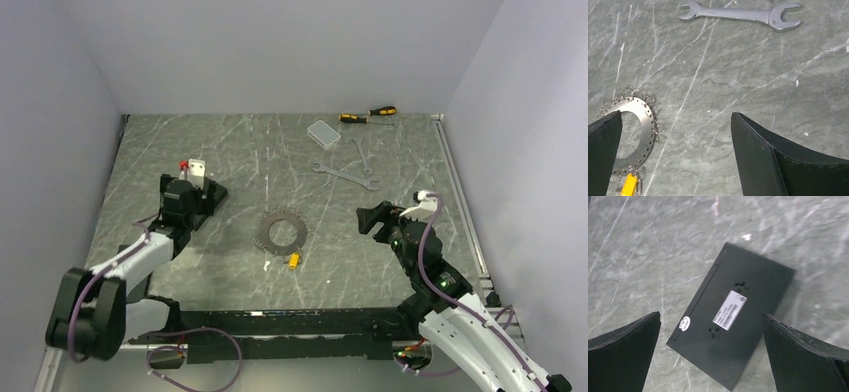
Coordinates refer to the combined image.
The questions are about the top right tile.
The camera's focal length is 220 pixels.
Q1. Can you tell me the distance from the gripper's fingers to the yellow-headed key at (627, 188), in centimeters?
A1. 26.1 cm

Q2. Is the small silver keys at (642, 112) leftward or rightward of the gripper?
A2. left

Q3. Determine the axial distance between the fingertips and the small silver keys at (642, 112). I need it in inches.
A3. 5.6 in

